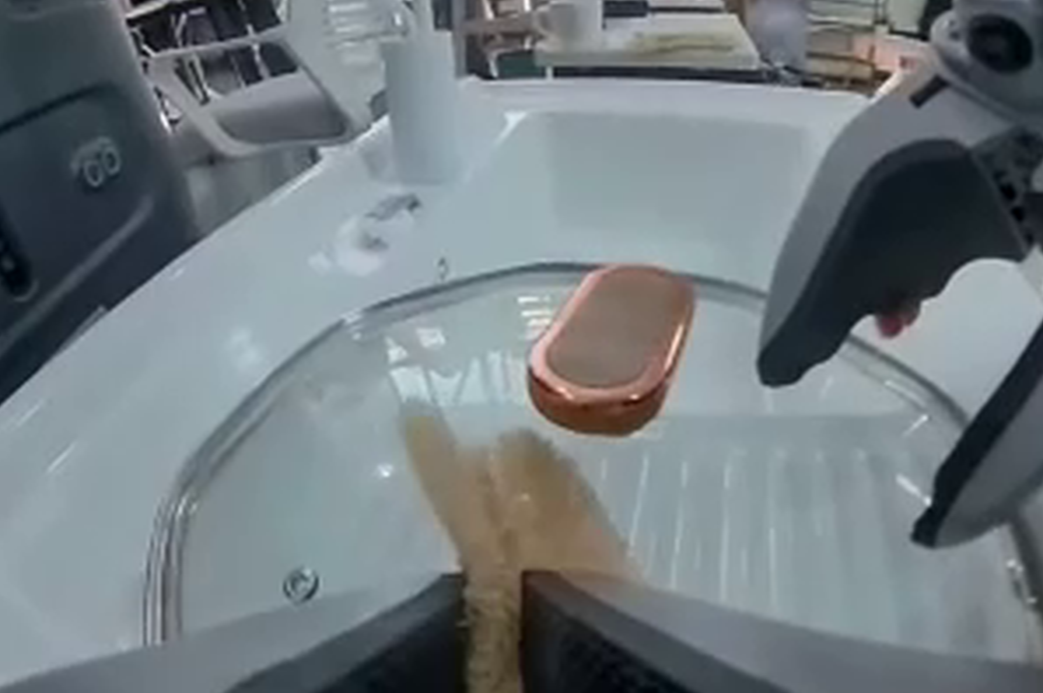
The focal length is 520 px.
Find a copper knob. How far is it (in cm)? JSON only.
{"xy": [614, 344], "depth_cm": 13.3}
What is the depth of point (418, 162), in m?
0.408
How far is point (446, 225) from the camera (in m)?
0.383
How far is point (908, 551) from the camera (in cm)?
15.6
